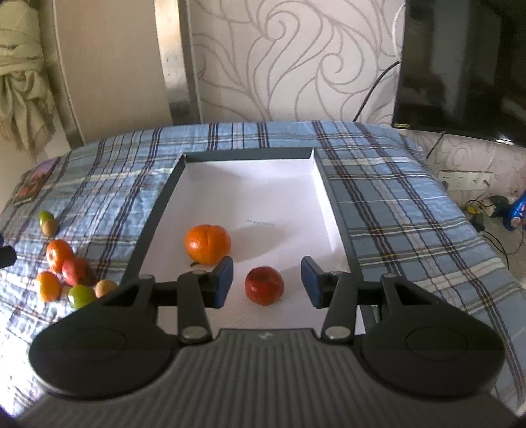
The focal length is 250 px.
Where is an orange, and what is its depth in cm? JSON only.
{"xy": [207, 243], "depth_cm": 19.5}
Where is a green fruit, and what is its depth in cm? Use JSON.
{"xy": [81, 295], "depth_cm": 16.3}
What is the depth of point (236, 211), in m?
0.270
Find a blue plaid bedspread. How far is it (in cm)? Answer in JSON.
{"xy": [406, 227], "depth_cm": 24.2}
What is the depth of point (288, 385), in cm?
3.9
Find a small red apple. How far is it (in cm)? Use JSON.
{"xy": [263, 281], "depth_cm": 16.7}
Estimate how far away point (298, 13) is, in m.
0.404
